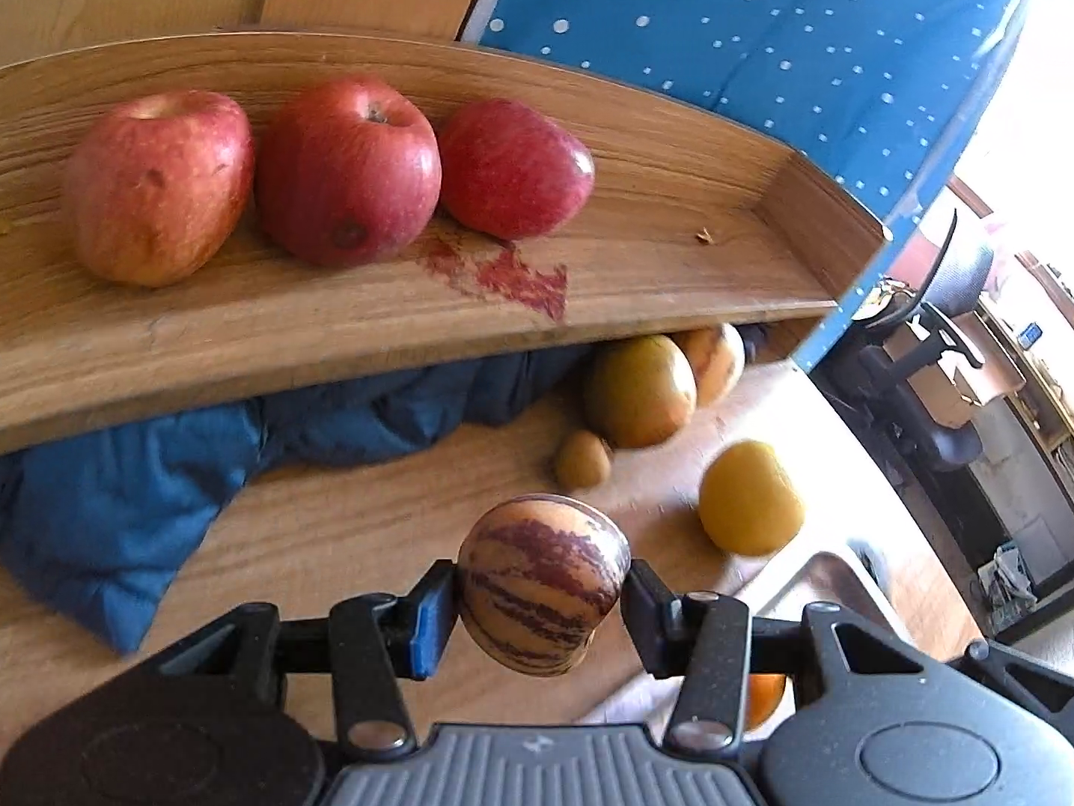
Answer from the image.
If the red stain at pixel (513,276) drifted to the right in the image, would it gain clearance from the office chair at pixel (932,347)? No
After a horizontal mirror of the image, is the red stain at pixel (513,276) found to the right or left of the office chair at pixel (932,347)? Right
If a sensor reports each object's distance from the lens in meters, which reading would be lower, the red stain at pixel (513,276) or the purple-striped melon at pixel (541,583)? The purple-striped melon
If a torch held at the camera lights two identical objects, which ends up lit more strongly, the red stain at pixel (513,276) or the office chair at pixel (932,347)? The red stain
